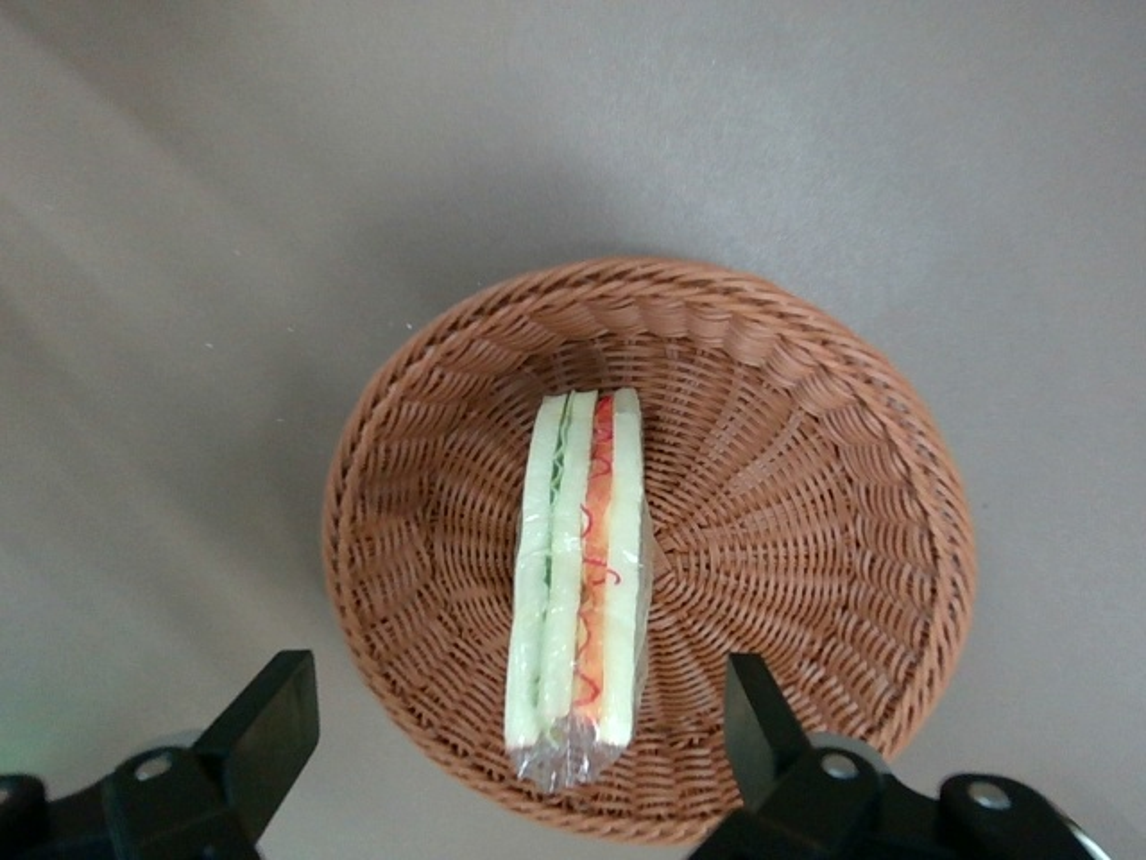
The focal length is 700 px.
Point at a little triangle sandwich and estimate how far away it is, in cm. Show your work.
Pixel: (577, 581)
Edge pixels: (568, 787), (596, 392)
Size in pixels = √((596 - 568)² + (787 - 392)²) = 396 px
Actual size ≈ 16.1 cm
Distance = focal length × actual size / size in pixels = 700 × 16.1 / 396 = 28.5 cm
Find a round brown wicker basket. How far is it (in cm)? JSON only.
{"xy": [806, 432], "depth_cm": 32.3}
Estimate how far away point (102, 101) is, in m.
0.337
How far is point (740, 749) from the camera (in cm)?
13.2
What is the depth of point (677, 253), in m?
0.321
